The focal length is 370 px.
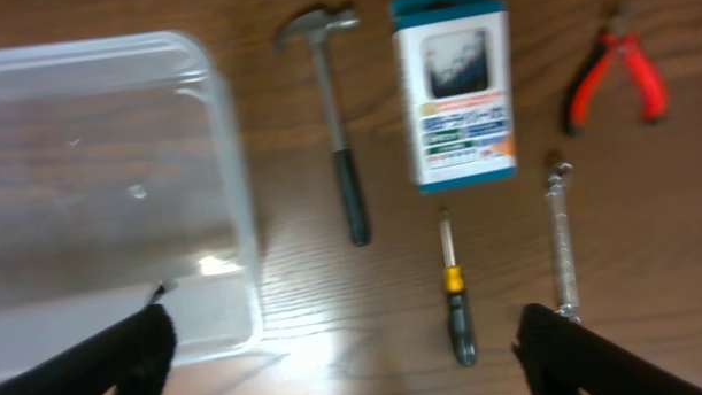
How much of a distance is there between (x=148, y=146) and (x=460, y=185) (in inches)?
9.63

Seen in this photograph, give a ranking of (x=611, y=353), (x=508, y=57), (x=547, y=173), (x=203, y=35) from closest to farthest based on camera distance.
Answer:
(x=611, y=353), (x=203, y=35), (x=508, y=57), (x=547, y=173)

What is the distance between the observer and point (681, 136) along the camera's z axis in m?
0.330

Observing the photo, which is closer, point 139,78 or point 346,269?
point 139,78

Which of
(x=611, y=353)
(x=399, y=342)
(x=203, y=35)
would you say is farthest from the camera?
(x=399, y=342)

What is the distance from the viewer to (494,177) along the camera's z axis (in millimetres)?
297

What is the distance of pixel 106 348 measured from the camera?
6.7cm

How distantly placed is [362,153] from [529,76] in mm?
149

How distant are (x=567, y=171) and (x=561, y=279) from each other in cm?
10.0

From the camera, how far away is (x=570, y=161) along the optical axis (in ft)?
1.064

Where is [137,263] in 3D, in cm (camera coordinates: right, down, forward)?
(-17.7, 5.5, 30.3)

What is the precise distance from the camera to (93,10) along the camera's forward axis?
260mm

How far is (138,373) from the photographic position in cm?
8.0

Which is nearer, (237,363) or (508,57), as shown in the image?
(508,57)

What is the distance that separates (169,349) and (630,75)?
1.251 feet

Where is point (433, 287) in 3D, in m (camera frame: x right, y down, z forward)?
(0.074, 0.081, 0.337)

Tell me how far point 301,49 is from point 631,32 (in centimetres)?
26.6

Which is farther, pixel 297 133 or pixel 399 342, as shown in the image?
pixel 399 342

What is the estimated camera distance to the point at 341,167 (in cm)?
29.4

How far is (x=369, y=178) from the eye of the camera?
0.309 metres

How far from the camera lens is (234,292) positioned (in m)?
0.318

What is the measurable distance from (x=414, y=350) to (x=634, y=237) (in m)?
0.230

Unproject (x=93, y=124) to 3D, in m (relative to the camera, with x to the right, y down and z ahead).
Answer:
(-0.195, -0.055, 0.276)
